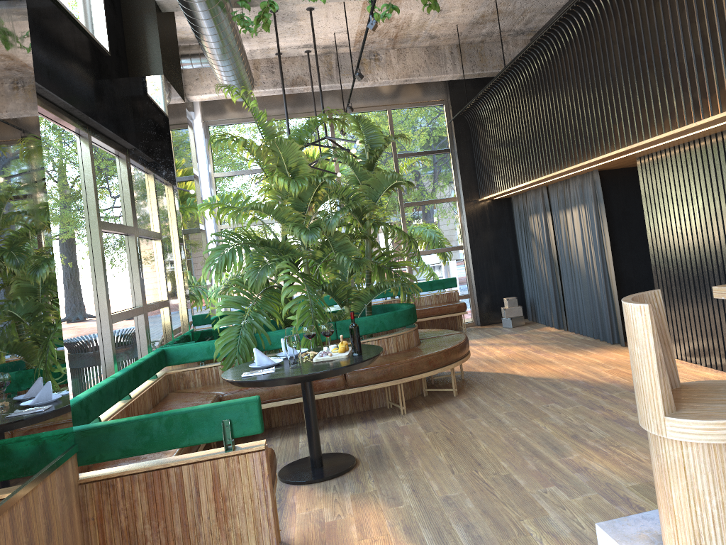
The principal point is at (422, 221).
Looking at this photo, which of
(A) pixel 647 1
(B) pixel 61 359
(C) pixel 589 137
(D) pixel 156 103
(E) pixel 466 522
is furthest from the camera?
(C) pixel 589 137

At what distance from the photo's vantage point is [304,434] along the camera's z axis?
5.24 metres

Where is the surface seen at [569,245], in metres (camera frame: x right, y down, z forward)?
(1.92, 0.30, 8.22)

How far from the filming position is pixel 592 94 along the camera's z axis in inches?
240

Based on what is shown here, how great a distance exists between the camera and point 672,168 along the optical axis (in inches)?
230

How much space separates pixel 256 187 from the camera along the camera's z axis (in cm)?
995

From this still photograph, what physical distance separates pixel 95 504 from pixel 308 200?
12.8 ft

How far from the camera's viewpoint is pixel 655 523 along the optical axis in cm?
265

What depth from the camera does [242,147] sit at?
256 inches

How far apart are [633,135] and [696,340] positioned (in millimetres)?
1989

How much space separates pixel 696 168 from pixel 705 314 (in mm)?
1300

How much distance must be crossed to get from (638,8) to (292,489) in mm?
4456

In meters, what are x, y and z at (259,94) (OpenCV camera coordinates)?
(-2.45, -1.90, 9.38)

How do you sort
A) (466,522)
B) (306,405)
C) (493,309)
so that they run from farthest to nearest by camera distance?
(493,309), (306,405), (466,522)

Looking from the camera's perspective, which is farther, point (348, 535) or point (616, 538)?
point (348, 535)

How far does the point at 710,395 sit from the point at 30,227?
9.08 ft

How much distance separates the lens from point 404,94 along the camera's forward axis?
1036cm

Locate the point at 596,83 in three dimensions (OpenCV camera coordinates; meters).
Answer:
(1.66, -1.32, 6.01)

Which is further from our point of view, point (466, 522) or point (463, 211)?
point (463, 211)

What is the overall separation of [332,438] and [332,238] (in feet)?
6.54

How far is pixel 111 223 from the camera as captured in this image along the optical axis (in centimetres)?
490

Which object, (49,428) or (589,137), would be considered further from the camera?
(589,137)

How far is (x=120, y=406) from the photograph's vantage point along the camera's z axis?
4201 mm
